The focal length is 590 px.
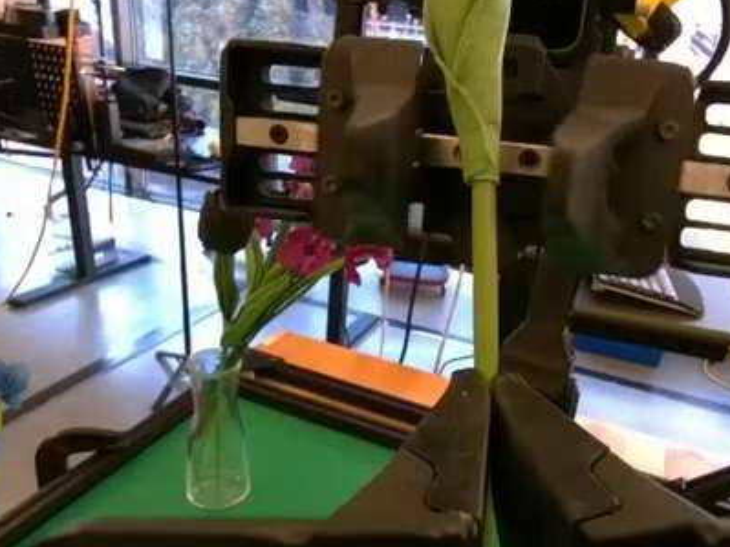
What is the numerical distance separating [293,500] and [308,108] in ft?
1.522

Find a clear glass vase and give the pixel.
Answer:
[216, 441]

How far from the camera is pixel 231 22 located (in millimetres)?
3718

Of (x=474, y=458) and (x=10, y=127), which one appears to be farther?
(x=10, y=127)

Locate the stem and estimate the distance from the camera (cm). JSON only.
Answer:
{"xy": [483, 277], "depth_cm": 11.0}

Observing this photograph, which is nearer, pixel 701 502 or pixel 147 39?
pixel 701 502

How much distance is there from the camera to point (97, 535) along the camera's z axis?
0.120 feet

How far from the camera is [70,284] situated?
3.024 m

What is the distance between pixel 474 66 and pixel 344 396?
2.141 ft

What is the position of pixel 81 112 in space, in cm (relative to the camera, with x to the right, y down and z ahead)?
(-101.1, -57.8, 228.8)

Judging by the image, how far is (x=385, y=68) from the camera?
0.170 meters

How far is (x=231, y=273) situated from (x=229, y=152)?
0.852 feet

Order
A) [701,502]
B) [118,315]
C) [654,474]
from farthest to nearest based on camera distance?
1. [118,315]
2. [654,474]
3. [701,502]

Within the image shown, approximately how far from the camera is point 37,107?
2.330 meters

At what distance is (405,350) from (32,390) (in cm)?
140.2

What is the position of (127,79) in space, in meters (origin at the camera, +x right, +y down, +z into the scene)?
(-0.974, -0.802, 2.618)

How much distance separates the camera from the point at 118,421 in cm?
211.3

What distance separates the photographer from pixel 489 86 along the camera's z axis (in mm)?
108

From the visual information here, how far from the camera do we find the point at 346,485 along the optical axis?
0.603m
